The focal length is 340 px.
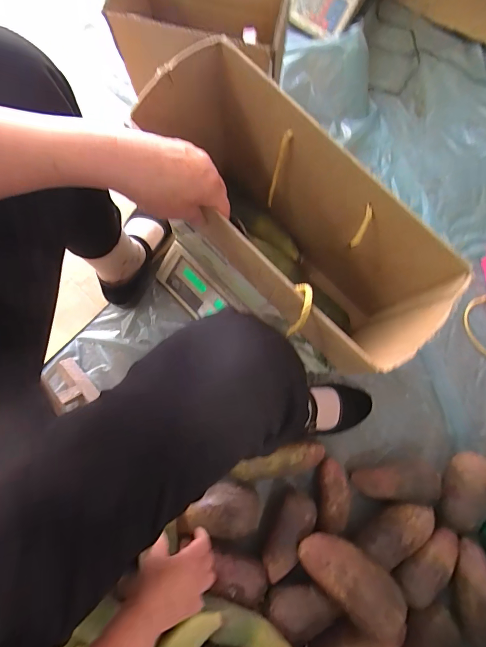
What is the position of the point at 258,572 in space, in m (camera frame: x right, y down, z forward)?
(0.026, 0.413, 0.571)

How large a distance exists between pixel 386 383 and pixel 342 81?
2.138 feet

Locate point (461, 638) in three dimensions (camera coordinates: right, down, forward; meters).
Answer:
(0.355, 0.512, 0.560)

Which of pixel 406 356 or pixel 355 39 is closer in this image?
pixel 406 356

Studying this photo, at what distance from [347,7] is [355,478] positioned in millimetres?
991

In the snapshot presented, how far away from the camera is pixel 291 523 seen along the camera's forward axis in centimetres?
57.7

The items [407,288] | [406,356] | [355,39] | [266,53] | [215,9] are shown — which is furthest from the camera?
[355,39]

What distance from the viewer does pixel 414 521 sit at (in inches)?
23.05

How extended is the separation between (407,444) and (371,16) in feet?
3.14

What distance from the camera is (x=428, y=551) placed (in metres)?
0.58

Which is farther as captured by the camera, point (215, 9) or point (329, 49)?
point (329, 49)

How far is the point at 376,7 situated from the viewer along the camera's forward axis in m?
0.81

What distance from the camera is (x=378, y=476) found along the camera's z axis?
24.20 inches

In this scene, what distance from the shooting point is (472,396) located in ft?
2.27

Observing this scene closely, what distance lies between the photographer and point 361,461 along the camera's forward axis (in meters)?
0.67

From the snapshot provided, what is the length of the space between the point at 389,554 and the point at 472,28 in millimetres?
1398

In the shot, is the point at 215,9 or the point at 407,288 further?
the point at 215,9

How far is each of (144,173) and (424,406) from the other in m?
0.64

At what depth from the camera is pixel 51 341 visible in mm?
665

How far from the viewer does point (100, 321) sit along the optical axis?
0.69 metres

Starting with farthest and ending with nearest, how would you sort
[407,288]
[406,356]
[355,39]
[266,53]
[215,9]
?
[355,39] → [215,9] → [266,53] → [407,288] → [406,356]

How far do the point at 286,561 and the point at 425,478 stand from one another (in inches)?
11.10

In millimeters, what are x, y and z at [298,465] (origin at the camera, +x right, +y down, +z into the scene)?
(96, 249, 602)
